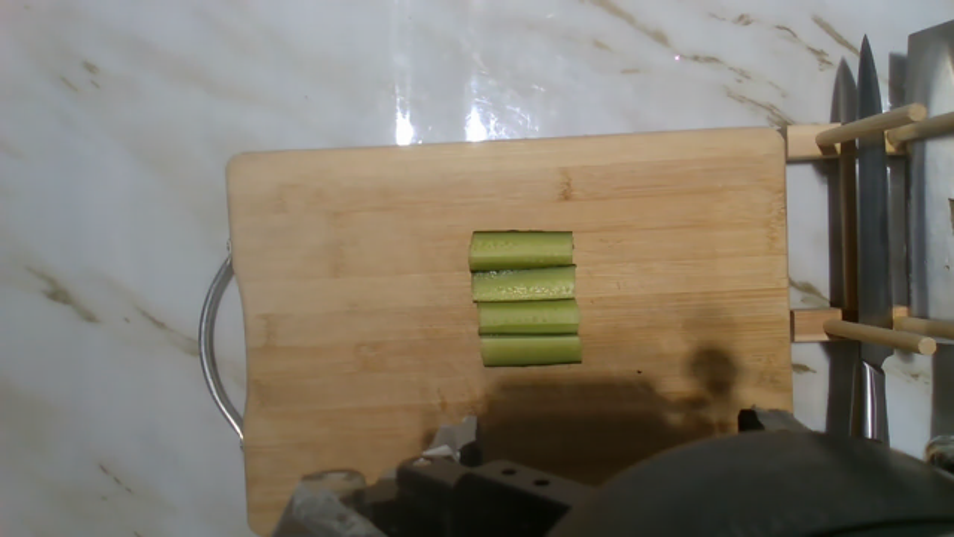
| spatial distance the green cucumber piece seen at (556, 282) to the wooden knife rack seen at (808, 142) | 173 mm |
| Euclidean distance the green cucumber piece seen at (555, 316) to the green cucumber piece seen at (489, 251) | 54 mm |
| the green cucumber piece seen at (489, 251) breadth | 22 mm |
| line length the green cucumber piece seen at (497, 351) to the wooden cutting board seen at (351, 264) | 102 mm |
